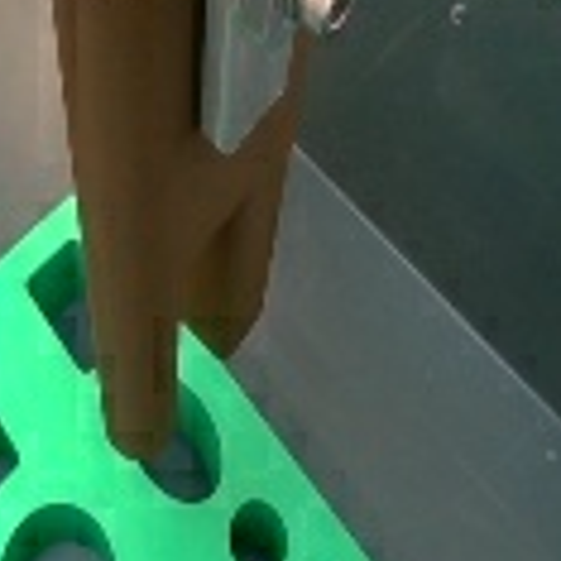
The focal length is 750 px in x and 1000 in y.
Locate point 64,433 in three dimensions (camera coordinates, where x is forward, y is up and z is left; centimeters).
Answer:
(34.8, -5.5, 10.2)

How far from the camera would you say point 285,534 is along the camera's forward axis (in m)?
0.356

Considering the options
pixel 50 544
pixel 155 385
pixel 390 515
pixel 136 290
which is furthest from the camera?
pixel 390 515

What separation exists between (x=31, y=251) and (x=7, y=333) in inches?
1.47

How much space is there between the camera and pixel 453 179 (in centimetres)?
43.6

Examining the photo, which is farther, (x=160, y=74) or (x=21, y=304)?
(x=21, y=304)

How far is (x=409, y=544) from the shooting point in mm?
412

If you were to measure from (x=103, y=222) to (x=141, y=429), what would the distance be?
78 mm

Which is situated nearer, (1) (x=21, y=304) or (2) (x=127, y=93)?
(2) (x=127, y=93)

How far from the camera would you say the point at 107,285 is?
6.30 inches

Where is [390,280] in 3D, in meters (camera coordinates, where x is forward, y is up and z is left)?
(0.469, 0.001, -0.064)

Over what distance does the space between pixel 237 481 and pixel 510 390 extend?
0.180 meters

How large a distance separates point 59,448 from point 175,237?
21.7 centimetres

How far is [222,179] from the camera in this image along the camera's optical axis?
163 millimetres

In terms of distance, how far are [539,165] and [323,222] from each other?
0.419 feet

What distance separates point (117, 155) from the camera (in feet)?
0.424

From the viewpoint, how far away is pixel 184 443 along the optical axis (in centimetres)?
40.1

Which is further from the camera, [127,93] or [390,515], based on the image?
[390,515]

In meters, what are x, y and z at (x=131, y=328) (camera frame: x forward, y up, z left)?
(0.171, -0.008, 0.034)

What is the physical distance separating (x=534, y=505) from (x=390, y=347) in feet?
0.309

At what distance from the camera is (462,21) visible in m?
0.399

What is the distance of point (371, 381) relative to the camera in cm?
44.2

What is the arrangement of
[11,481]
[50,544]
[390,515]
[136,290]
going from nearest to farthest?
[136,290] → [11,481] → [50,544] → [390,515]
